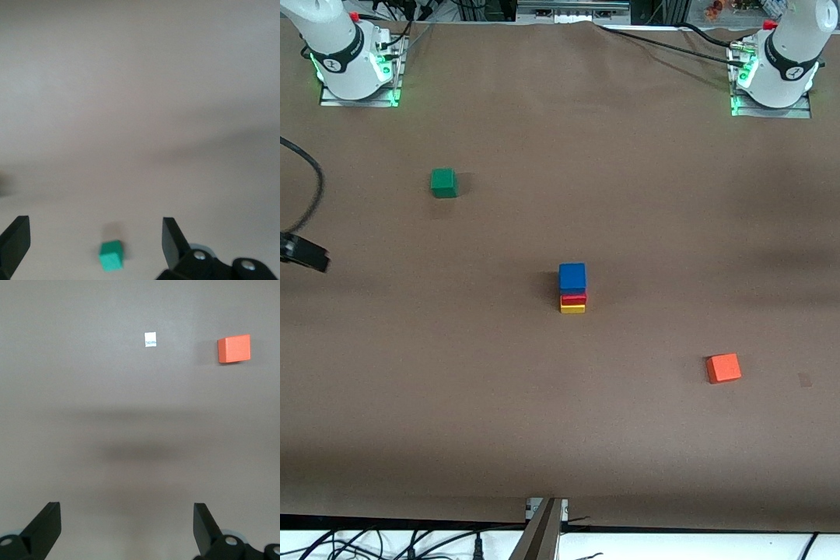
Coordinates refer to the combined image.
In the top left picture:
Does the robot need to move its hand up or down, as its camera sees things, to point at the green cube near (112, 255)? Return JSON. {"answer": "down"}
Gripper needs to go left or right to reach the green cube near (112, 255)? Return JSON. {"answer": "right"}
